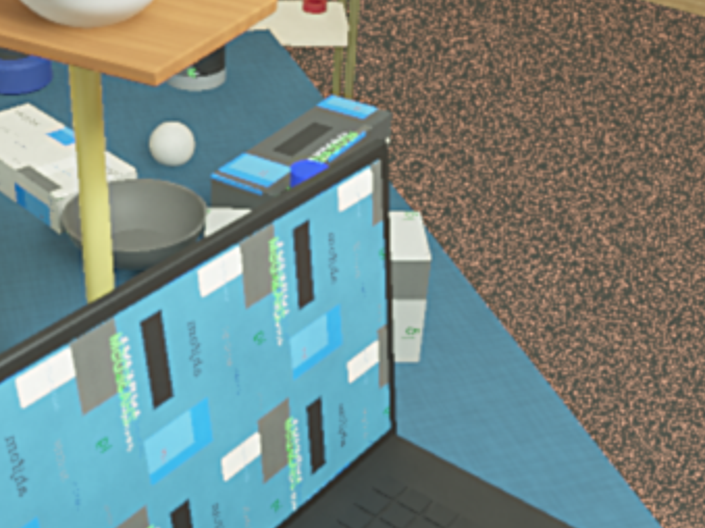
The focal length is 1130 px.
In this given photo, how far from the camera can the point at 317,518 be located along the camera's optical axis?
691 millimetres

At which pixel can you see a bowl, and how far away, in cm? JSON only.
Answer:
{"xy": [144, 221], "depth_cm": 98.7}

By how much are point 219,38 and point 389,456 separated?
1.055ft

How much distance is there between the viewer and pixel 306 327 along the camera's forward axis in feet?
2.12

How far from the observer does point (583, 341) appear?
78.14 inches

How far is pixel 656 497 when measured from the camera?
1.67 metres

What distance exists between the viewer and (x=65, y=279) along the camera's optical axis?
0.92 meters

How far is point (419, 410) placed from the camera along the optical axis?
80.6cm

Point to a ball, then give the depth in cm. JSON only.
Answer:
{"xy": [171, 144], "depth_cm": 106.7}

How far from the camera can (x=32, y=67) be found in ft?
3.95

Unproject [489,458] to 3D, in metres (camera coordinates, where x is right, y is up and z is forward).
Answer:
(0.091, -0.131, 0.769)

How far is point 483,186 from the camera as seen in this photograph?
2447 mm

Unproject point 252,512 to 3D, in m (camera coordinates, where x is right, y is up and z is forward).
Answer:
(-0.058, -0.144, 0.648)
